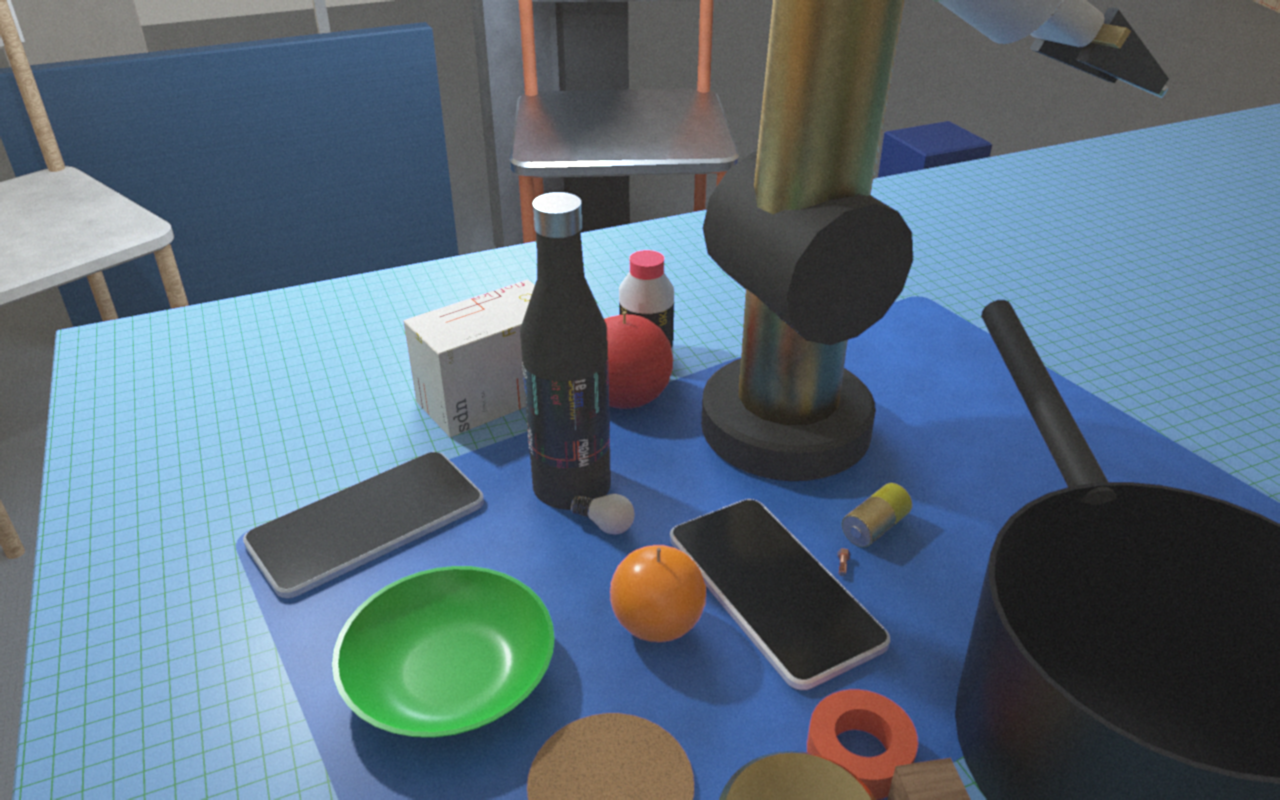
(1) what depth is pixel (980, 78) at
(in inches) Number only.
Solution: 146.9
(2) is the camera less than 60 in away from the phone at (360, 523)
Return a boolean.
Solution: True
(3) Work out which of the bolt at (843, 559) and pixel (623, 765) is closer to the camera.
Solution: pixel (623, 765)
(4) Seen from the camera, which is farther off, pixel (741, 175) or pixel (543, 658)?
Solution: pixel (741, 175)
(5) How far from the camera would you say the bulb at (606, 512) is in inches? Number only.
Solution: 27.8
